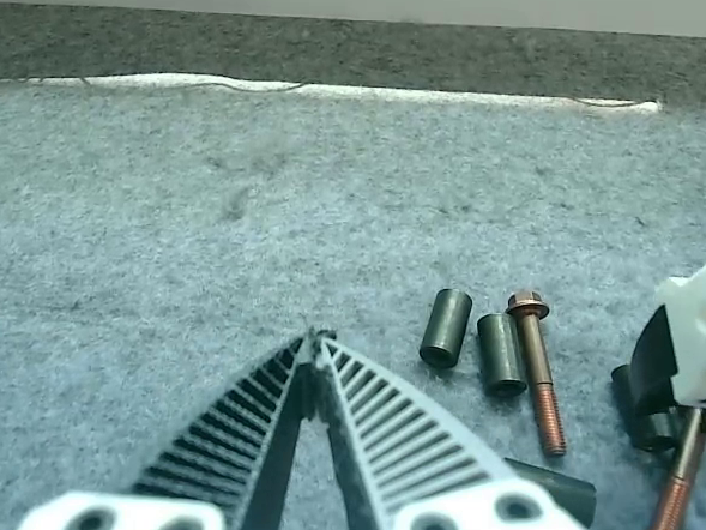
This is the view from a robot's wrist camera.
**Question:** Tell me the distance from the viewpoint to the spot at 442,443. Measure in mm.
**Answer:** 91 mm

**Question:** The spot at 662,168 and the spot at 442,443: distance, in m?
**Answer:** 0.323 m

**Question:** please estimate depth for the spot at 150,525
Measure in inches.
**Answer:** 2.7 in

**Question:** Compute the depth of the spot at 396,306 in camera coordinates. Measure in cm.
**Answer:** 27.2 cm

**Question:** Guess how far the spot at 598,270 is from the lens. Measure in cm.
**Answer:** 29.0 cm

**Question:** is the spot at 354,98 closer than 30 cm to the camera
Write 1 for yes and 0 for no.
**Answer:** 0

